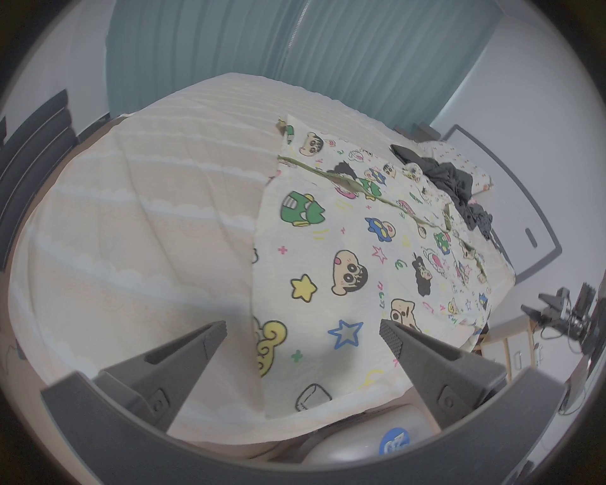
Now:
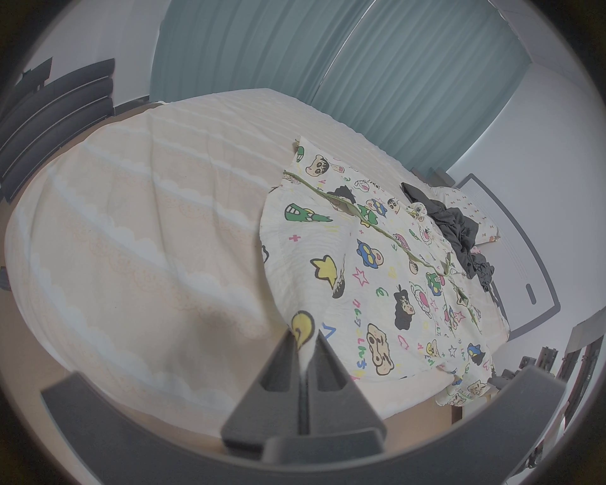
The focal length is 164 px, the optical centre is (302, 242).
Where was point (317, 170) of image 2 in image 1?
[312, 150]
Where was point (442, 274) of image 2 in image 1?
[446, 231]
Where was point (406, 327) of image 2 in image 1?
[428, 292]
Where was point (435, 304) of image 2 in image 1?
[447, 263]
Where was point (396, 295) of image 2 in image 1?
[413, 263]
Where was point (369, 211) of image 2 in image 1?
[370, 183]
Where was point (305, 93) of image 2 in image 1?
[271, 69]
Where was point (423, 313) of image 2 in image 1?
[439, 275]
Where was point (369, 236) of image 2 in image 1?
[377, 210]
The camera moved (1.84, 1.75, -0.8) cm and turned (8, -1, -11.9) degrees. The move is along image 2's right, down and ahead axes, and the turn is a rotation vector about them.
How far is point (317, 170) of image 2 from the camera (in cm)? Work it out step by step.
Match in image 1: (312, 150)
Lens distortion: too large to triangulate
Depth by eye ≈ 27.6 cm
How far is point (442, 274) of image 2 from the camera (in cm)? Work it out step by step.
Match in image 1: (446, 231)
Lens distortion: too large to triangulate
Depth by eye ≈ 30.1 cm
